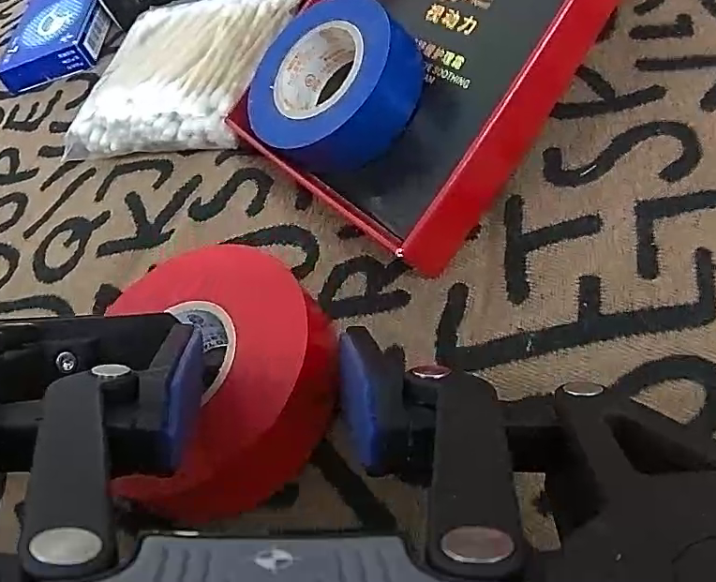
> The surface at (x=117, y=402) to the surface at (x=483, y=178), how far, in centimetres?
~11 cm
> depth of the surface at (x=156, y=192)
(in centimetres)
24 cm.
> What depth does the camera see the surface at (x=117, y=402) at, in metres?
I'd say 0.10 m.
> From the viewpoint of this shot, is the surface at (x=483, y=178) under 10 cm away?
no
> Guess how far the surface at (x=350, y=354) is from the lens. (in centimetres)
Estimated at 12 cm.
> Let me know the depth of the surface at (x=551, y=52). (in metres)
The surface at (x=551, y=52) sits about 0.17 m away.
